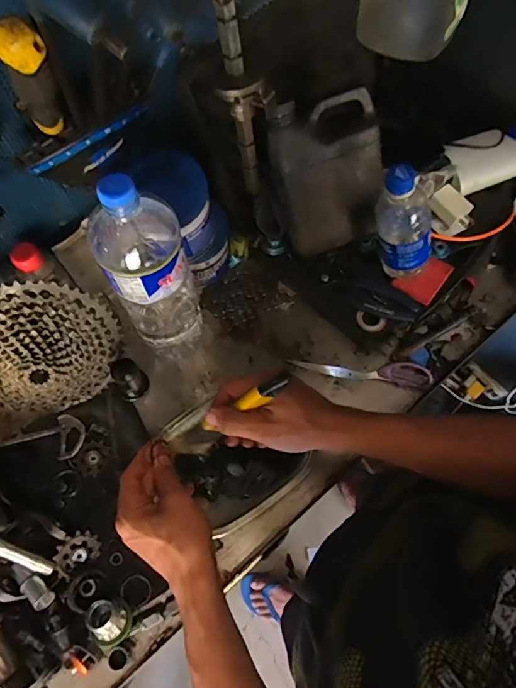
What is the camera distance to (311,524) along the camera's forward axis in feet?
4.431

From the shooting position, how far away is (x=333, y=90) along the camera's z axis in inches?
25.12

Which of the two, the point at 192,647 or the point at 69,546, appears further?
the point at 69,546

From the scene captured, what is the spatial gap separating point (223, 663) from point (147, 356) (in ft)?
1.301

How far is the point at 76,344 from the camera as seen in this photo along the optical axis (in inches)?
21.73

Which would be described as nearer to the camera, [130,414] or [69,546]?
[69,546]

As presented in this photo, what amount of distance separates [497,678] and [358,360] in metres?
0.450

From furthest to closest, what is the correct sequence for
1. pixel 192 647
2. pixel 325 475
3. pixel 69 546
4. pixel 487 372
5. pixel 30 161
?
pixel 487 372, pixel 325 475, pixel 69 546, pixel 30 161, pixel 192 647

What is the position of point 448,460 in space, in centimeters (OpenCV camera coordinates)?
(17.6, 10.8, 42.6)

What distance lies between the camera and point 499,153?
2.159ft

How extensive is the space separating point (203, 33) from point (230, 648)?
56.4 cm

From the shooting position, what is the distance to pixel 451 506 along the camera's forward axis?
0.415 meters

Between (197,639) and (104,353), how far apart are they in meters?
0.344

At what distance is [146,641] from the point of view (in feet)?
1.718

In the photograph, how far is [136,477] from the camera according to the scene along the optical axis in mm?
459

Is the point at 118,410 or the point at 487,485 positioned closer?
the point at 487,485

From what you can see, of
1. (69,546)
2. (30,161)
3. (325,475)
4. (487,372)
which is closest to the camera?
(30,161)

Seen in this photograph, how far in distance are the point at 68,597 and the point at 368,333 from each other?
0.480 metres

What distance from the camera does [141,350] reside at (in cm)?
65.9

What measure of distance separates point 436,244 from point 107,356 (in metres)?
0.469

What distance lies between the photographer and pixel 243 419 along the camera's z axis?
0.447 m

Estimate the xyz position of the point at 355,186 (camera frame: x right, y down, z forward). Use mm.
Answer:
(126, -202, 590)

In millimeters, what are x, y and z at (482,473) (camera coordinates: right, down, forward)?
(206, 118, 420)
